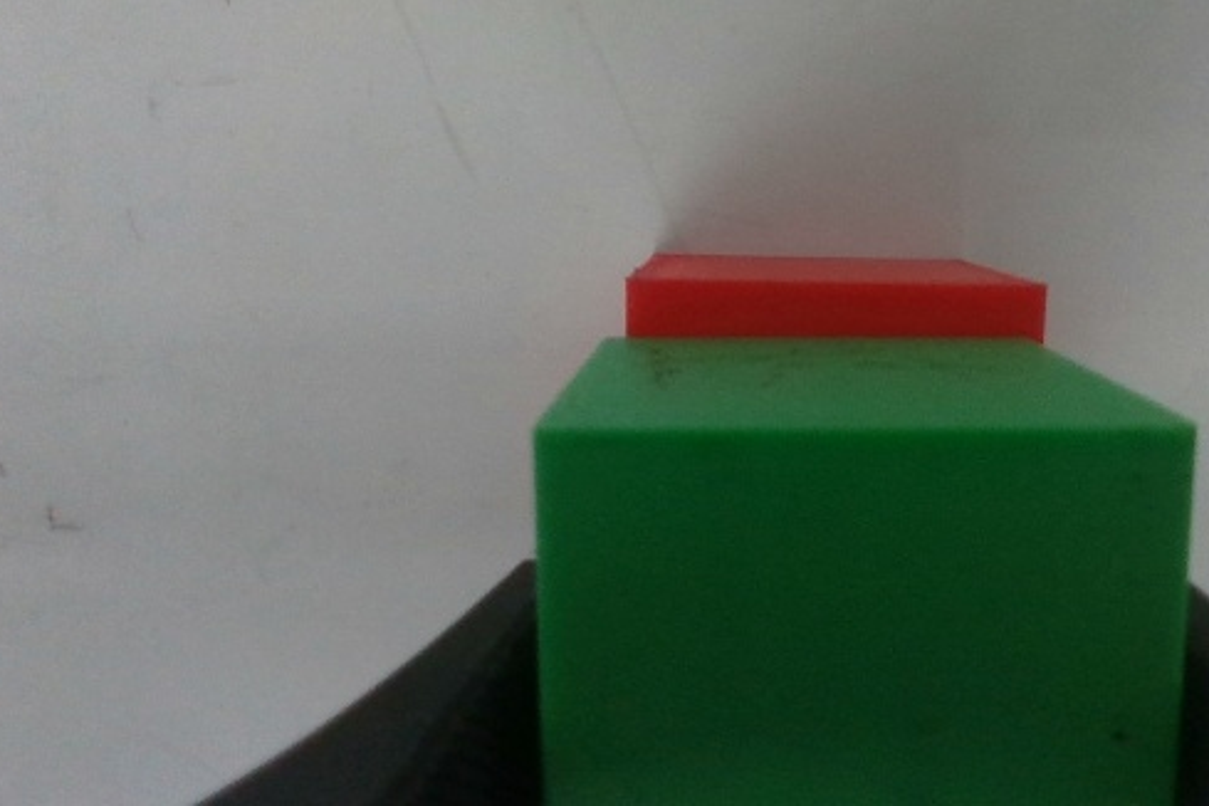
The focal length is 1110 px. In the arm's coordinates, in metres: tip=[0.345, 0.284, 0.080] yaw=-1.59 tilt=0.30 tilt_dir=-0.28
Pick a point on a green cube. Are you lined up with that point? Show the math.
Green cube: pixel (864, 522)
Going straight down, the gripper lands at: (826, 668)
Gap right in the image ≈ -0.001 m
Gap up in the image ≈ 0.022 m
Image right, in the arm's axes = (cos(yaw), sin(yaw)) = (cos(-1.59), sin(-1.59)) = (-0.019, -1.000)
Image up, in the arm's axes = (-sin(yaw), cos(yaw)) = (1.000, -0.019)
Move = gap right × image right + gap up × image up = -0.001 × (-0.019, -1.000) + 0.022 × (1.000, -0.019) = (0.022, 0.001) m
New position = tip + move = (0.345, 0.284) + (0.022, 0.001) = (0.367, 0.285) m
Length of the move = √(0.022² + 0.001²) = 0.022 m
Lined up (within 0.02 m)? 0.022 ≥ 0.02, so no
